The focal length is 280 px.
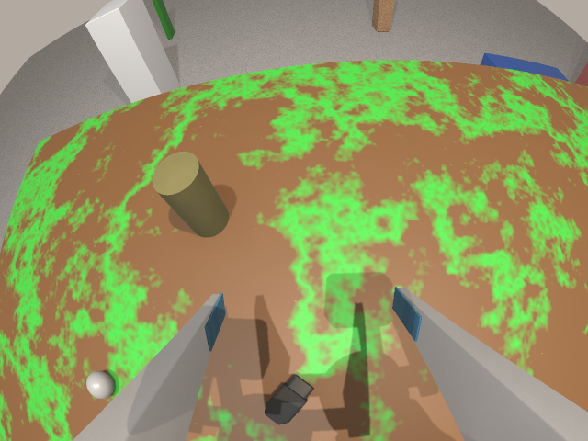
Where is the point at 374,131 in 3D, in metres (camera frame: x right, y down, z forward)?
(0.083, -0.091, 0.273)

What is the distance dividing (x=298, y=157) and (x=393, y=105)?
133 mm

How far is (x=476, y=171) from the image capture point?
0.243 metres

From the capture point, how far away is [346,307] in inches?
7.92

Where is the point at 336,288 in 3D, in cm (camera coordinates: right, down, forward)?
(3.2, 5.1, 20.8)

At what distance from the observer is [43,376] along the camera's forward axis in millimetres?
181

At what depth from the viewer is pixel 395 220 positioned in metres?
0.228

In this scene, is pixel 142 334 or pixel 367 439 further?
pixel 142 334

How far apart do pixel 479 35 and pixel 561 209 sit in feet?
7.551

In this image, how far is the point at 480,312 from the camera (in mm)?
186

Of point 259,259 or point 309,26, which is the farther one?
point 309,26

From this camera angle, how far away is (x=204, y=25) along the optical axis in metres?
1.809

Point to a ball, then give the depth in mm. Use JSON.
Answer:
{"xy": [100, 385], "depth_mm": 163}

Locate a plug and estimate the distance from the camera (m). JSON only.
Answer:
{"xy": [288, 401], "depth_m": 0.163}

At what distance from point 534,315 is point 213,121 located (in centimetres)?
38.3

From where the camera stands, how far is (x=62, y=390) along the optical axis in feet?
0.579

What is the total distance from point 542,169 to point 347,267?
27.1 centimetres

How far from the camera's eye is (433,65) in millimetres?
324

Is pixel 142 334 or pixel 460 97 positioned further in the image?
pixel 460 97

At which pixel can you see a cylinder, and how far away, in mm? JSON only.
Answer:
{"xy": [190, 194], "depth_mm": 179}
